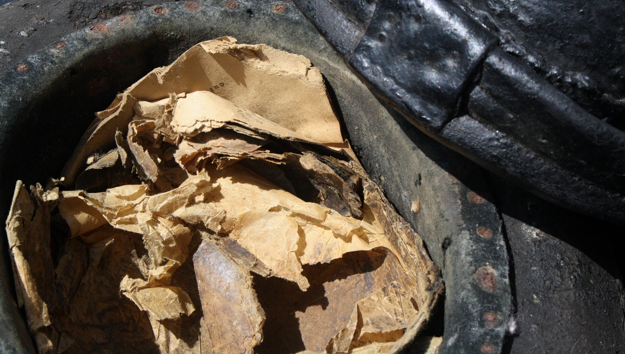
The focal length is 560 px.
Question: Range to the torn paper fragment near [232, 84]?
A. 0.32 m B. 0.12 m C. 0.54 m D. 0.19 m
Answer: A

